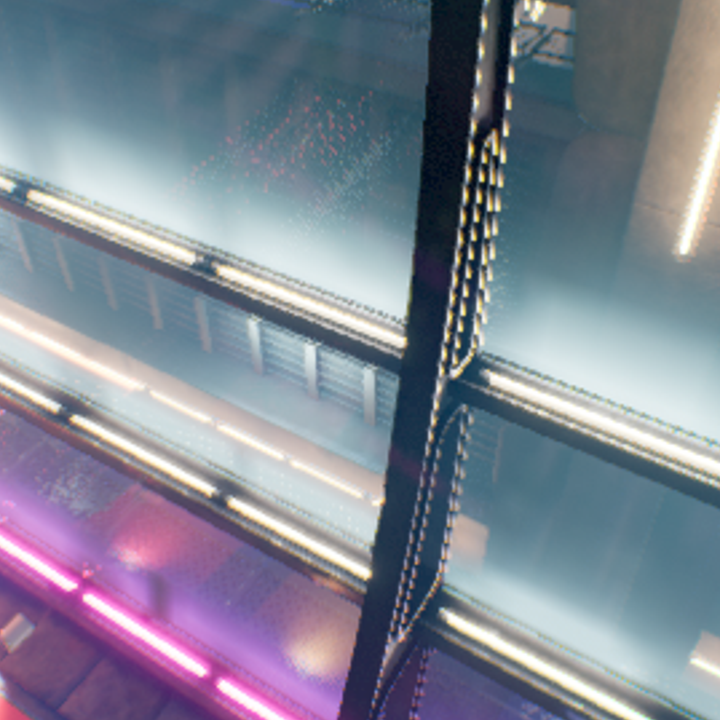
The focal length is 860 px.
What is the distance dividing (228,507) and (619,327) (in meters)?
6.36

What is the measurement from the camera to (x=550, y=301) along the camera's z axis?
543 inches

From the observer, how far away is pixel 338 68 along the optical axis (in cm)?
1646

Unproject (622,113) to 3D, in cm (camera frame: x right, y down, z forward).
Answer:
(365, -344, 1191)

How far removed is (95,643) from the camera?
484 inches

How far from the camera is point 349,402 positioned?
72.7ft

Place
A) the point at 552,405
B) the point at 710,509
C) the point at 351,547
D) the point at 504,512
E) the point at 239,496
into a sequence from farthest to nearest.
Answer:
the point at 504,512, the point at 710,509, the point at 239,496, the point at 351,547, the point at 552,405

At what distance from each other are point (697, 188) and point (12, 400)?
8628 mm

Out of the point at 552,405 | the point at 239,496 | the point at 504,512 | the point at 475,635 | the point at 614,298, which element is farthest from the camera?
the point at 504,512

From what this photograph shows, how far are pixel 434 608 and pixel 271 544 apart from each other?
175 cm

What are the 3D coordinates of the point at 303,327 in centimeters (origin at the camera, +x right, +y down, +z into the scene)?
(-46, -27, 693)

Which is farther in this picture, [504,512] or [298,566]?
[504,512]

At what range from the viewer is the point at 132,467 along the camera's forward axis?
941 cm

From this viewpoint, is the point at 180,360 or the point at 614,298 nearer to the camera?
the point at 614,298

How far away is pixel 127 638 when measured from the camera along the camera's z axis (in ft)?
36.8

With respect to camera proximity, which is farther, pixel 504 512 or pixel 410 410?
pixel 504 512

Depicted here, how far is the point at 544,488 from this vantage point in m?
16.3

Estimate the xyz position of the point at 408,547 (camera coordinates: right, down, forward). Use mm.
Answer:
(375, 1471, 6807)

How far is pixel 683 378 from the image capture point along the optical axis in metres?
12.3

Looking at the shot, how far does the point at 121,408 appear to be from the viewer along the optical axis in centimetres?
2953

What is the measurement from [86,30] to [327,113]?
21.6 feet

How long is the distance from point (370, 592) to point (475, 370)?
213 centimetres

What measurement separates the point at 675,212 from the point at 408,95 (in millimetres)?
6475
